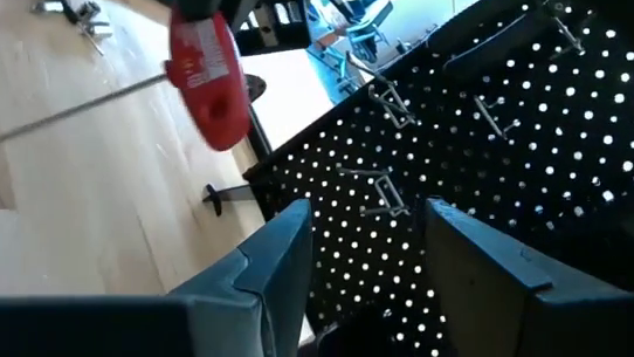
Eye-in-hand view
The distance from the camera to the peg board near (x=480, y=149) is 35.6 centimetres.
The side of the gripper that the peg board near (x=480, y=149) is on is the right.
